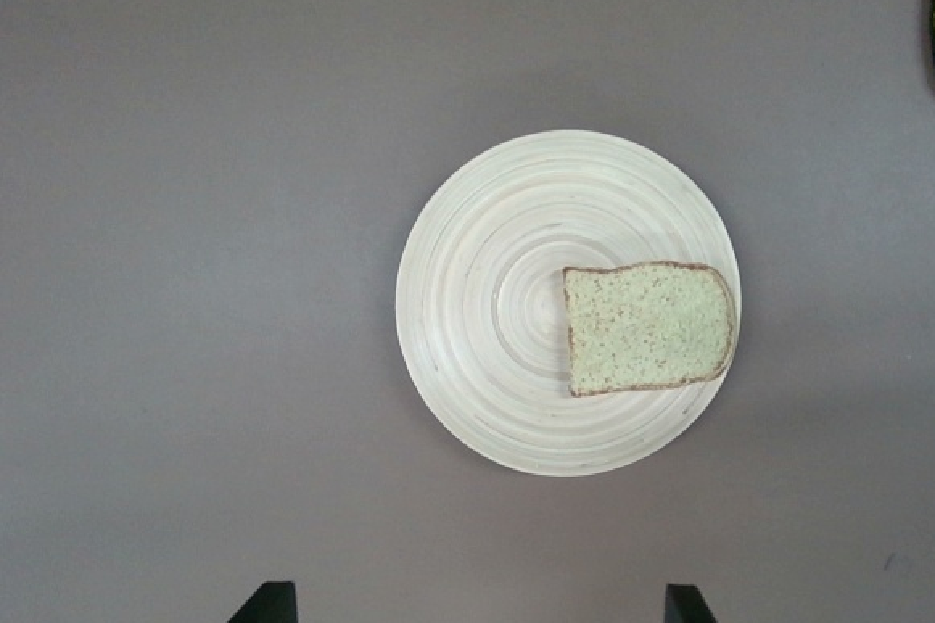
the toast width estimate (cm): 14.6
